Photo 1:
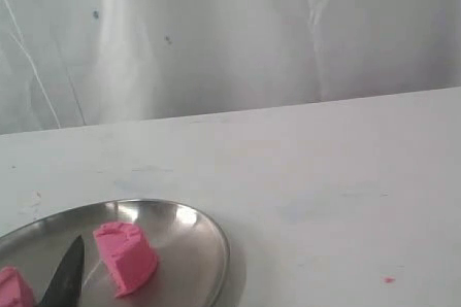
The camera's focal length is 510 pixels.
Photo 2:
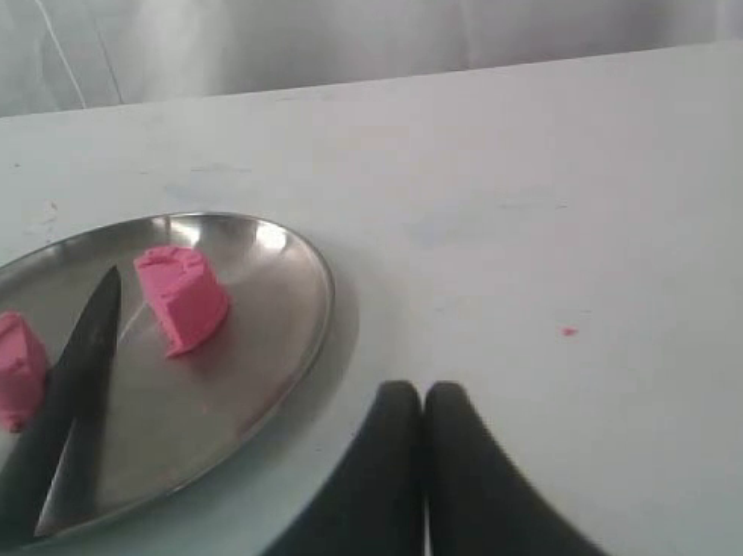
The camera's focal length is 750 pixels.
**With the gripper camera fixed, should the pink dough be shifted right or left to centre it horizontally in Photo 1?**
Right

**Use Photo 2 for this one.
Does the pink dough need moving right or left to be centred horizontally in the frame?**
Right

